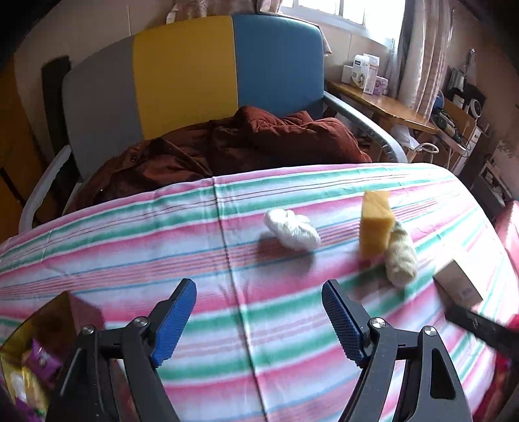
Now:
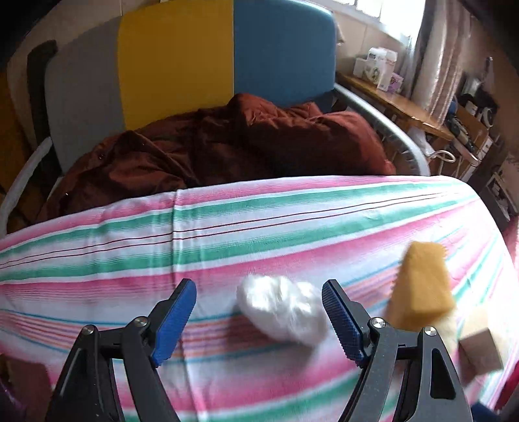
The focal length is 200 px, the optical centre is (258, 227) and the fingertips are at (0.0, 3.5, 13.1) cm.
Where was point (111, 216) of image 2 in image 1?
[165, 194]
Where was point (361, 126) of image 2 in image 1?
[340, 128]
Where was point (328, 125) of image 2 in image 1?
[315, 129]
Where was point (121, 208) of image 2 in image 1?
[172, 188]
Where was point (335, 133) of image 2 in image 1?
[319, 136]
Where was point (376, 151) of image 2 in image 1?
[353, 147]
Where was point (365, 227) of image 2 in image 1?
[343, 194]
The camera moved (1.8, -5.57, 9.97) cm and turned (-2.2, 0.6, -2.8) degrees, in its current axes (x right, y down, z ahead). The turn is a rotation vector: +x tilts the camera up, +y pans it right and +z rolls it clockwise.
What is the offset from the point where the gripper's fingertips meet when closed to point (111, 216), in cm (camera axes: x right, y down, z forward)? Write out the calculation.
In image 1: (165, 194)
Lens distortion: too large to triangulate
Estimated depth ≈ 17.2 cm
Right of the camera ≈ -15.8 cm
Down from the camera ≈ -1.1 cm
Offset = (right, down, depth) - fingertips = (-15.8, -1.1, 17.2) - (0.0, 3.5, 13.1) = (-15.8, -4.6, 4.1) cm
Between the fingers? no
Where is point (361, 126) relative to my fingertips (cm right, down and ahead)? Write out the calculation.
In image 1: (340, 128)
Lens distortion: too large to triangulate
Estimated depth ≈ 24.4 cm
Right of the camera ≈ 15.6 cm
Down from the camera ≈ -15.2 cm
Offset = (right, down, depth) - fingertips = (15.6, -15.2, 24.4) - (0.0, 3.5, 13.1) = (15.6, -18.7, 11.3) cm
Between the fingers? no
